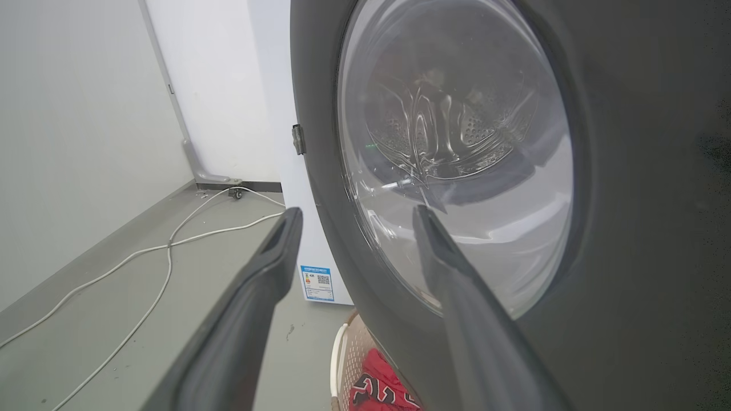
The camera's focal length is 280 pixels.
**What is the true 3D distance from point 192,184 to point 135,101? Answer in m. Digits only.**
0.402

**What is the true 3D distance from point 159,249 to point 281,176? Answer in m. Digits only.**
0.736

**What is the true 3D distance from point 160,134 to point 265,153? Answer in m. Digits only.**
0.395

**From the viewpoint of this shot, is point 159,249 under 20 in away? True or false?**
False.

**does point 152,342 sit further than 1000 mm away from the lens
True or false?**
False.

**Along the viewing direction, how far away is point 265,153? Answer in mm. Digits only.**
1174

